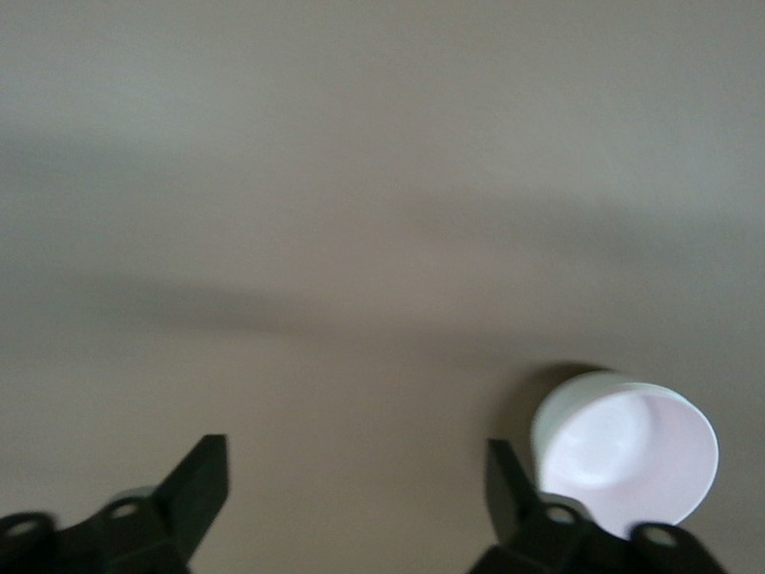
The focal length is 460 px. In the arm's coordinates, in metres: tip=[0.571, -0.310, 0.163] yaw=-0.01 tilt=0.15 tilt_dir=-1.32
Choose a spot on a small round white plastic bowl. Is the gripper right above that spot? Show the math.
Small round white plastic bowl: at (623, 445)
Spot straight below the gripper: (361, 331)
Offset right in the picture: about 0.180 m
Offset up in the picture: about -0.084 m
Picture right, in the arm's axes = (cos(yaw), sin(yaw)) = (cos(-0.01), sin(-0.01)) = (1.000, -0.010)
Picture up, in the arm's axes = (-sin(yaw), cos(yaw)) = (0.010, 1.000)
Move = offset right * picture right + offset up * picture up = 0.180 * (1.000, -0.010) + (-0.084) * (0.010, 1.000) = (0.179, -0.086) m
Target = tip + move = (0.571, -0.310) + (0.179, -0.086) = (0.750, -0.396) m
Length of the move = sqrt(0.179^2 + (-0.086)^2) = 0.199 m
Lined up (within 0.02 m)? 0.199 >= 0.02, so no
